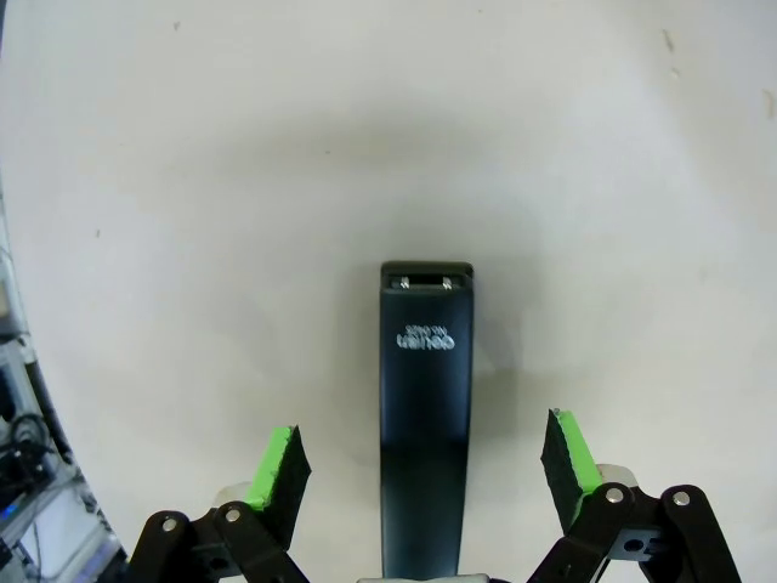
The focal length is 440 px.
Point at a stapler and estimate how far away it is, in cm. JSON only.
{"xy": [425, 402], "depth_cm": 13.3}
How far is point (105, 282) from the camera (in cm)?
17.7
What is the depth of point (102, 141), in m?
0.157
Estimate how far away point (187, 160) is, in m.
0.158
